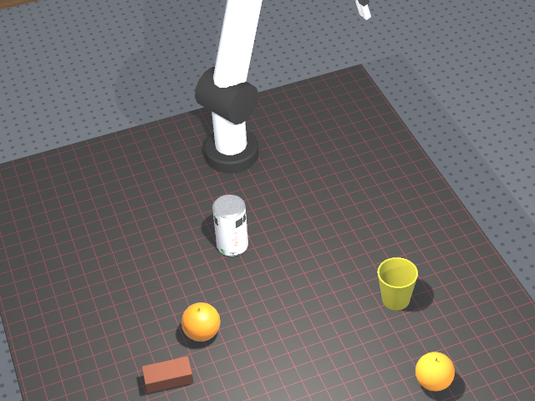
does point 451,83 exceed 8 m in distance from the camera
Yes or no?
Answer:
No
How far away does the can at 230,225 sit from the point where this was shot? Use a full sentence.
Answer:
Measured from the camera, the can at 230,225 is 2.16 m away.
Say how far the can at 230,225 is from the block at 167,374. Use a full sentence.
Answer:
The segment joining the can at 230,225 and the block at 167,374 has a length of 0.34 m.
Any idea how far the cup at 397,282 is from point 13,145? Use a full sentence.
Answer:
A straight line from the cup at 397,282 to point 13,145 would be 1.86 m long.
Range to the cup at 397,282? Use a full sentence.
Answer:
The cup at 397,282 sits 2.14 m from the camera.
